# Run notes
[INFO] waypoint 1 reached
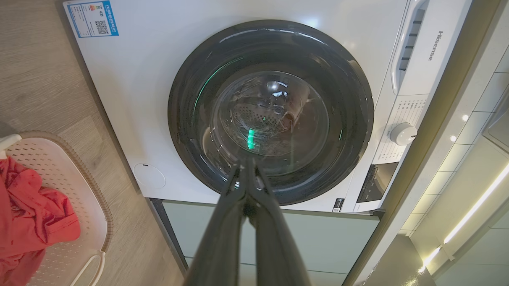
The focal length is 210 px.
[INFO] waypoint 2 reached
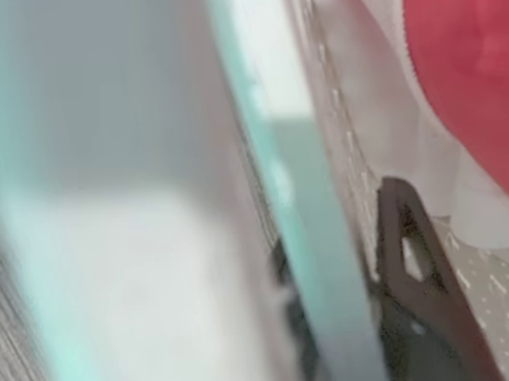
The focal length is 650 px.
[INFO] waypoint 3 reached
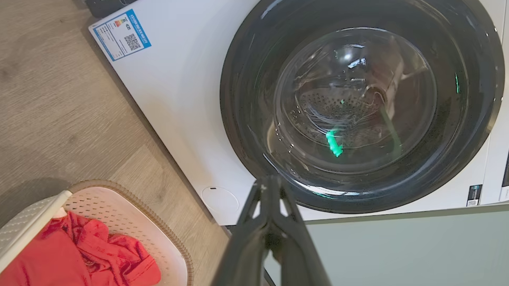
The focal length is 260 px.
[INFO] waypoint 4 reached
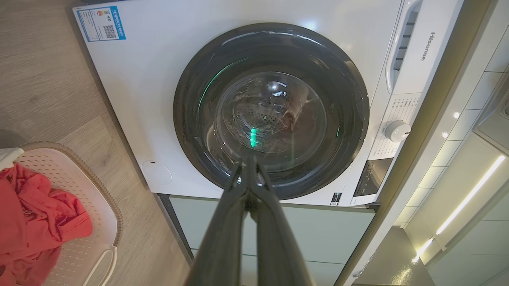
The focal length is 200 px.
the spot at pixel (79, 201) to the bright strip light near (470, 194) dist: 177.4 centimeters
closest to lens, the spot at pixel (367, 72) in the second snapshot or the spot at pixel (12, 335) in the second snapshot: the spot at pixel (367, 72) in the second snapshot
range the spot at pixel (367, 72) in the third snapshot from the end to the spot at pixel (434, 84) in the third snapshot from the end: 1.5 centimeters
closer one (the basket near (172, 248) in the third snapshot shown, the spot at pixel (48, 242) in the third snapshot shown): the spot at pixel (48, 242) in the third snapshot shown
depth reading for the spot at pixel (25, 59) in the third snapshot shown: 45.7 centimeters
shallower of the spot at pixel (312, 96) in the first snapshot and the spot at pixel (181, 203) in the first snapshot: the spot at pixel (312, 96) in the first snapshot
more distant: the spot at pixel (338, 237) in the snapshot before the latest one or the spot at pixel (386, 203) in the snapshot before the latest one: the spot at pixel (338, 237) in the snapshot before the latest one
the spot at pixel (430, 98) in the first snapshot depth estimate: 45.1 centimeters
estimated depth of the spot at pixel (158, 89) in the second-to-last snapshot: 57.9 centimeters
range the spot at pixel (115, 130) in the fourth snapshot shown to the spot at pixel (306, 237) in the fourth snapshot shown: 82.7 centimeters
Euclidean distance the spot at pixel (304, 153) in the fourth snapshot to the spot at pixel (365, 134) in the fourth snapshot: 16.3 centimeters
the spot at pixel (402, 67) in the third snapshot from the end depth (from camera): 12.2 centimeters
